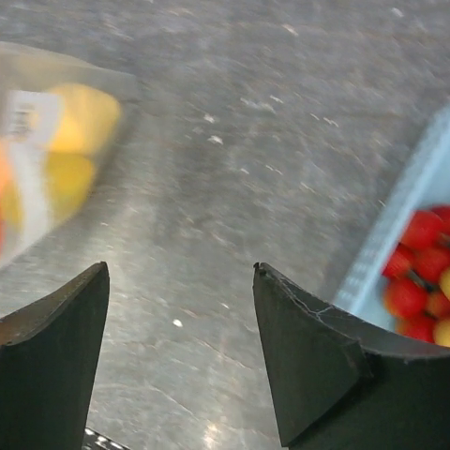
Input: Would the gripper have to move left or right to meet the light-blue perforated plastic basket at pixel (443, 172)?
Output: Should be right.
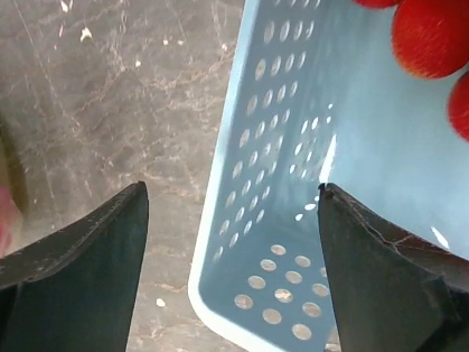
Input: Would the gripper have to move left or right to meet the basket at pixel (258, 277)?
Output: Should be right.
